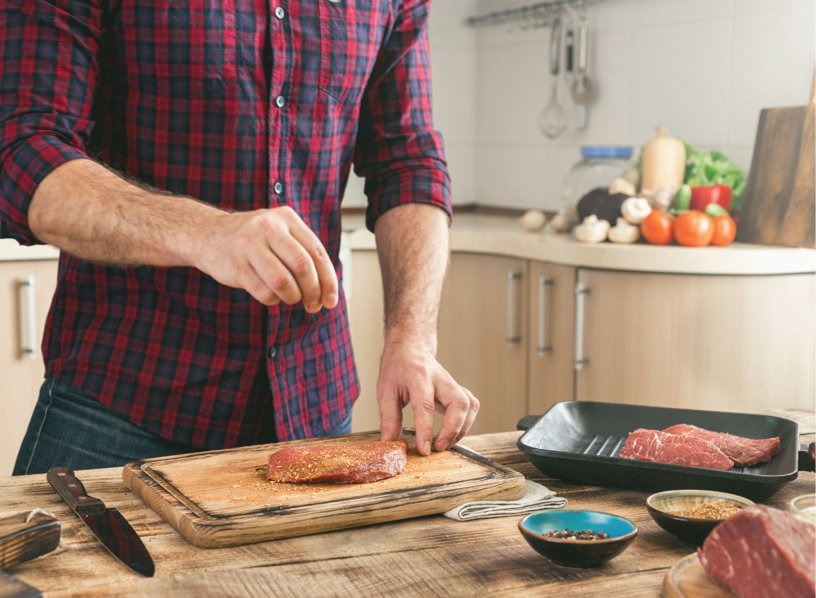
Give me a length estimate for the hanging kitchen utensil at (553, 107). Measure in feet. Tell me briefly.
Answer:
close to 1.0 ft
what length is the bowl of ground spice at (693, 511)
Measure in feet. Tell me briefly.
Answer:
Approximately 0.3 ft.
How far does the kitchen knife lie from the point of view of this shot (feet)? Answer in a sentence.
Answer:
That's 4.5 ft.
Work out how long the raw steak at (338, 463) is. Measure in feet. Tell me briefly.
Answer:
Somewhere around 0.5 ft.
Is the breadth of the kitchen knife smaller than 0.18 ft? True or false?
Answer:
true
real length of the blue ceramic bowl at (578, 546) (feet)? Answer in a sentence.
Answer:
I'd guess 0.3 ft.
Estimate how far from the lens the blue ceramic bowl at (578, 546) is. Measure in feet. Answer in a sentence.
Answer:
I'd say 4.2 ft.
